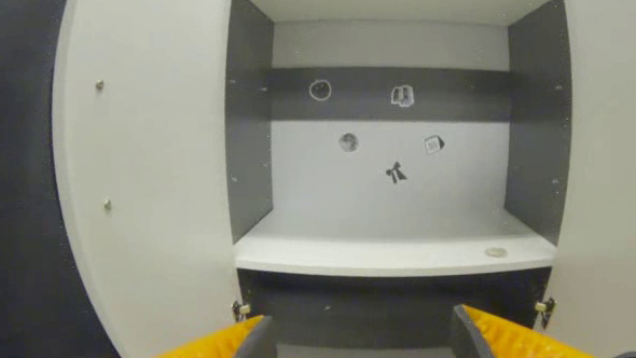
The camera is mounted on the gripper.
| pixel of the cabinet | (x=396, y=108) |
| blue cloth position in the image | no blue cloth visible |
